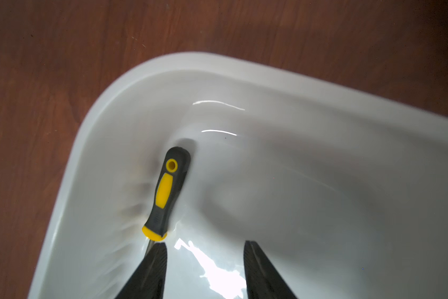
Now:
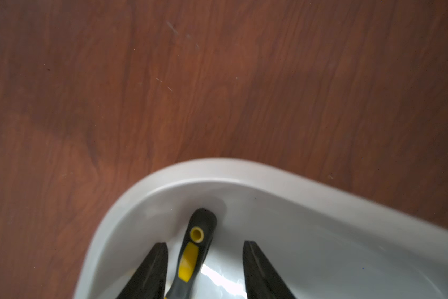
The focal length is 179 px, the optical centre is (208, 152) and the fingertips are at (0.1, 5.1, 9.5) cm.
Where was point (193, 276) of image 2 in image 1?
[168, 203]
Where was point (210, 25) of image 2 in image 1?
out of view
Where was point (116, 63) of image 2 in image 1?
[95, 26]
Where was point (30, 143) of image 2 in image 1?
[15, 106]
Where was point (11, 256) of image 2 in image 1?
out of view
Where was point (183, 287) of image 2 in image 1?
[160, 213]
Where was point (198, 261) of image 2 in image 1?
[173, 190]
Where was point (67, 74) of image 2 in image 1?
[49, 38]
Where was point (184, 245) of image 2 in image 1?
[160, 177]
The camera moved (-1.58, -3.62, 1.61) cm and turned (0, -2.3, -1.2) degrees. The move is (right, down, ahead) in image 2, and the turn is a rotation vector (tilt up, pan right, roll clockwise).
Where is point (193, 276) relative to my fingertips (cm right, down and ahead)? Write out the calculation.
Match in image 1: (168, 203)
Lens distortion: small
Corrected for the turn = (168, 203) rotated by (0, 2.3, 1.2) degrees = (174, 202)
Shift in y = 202 - 276 = -74 px
Pixels from centre = 202 - 152 = 50 px
Depth = (focal length · move down - pixels from centre · move ahead) / shift = (179 · (-3.62) - 50 · 1.61) / (-74) = (-647.98 - 80.5) / (-74) = -728.48 / (-74) = 9.8 cm
Right of the camera ≈ -0.9 cm
Down from the camera ≈ 6.4 cm
From the fingertips = (right, down, depth) - fingertips = (-0.9, 6.4, 9.8) - (0.1, 5.1, 9.5) = (-1.0, 1.3, 0.3) cm
Between the fingers? maybe
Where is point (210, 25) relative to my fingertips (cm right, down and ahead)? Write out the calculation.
Match in image 1: out of view, so can't triangulate
Depth ≈ 11.4 cm
Right of the camera ≈ 0.1 cm
Down from the camera ≈ -7.6 cm
From the fingertips = (right, down, depth) - fingertips = (0.1, -7.6, 11.4) - (0.1, 5.1, 9.5) = (0.0, -12.7, 1.9) cm
Between the fingers? no
